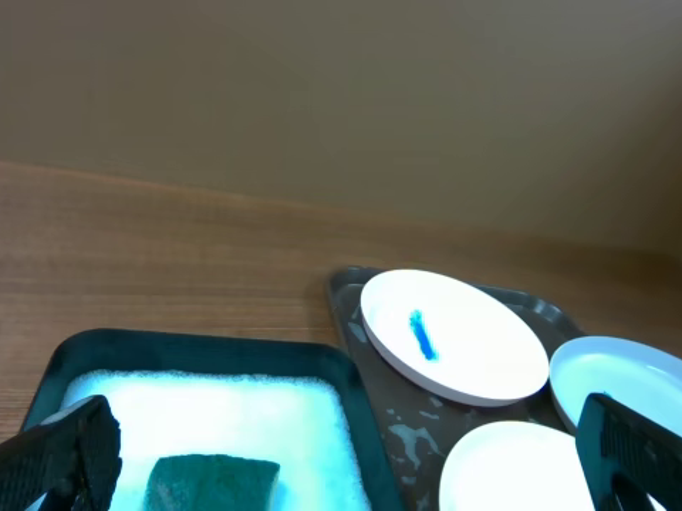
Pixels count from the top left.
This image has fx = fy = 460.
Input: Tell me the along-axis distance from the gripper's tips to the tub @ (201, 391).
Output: 0.164 meters
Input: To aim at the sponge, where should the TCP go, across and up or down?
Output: 0.067 meters to the left, 0.129 meters down
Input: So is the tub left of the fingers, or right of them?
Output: left
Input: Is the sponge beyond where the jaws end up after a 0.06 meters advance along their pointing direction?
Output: yes
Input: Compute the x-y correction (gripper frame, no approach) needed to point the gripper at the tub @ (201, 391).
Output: 0.098 meters to the left, 0.143 meters down
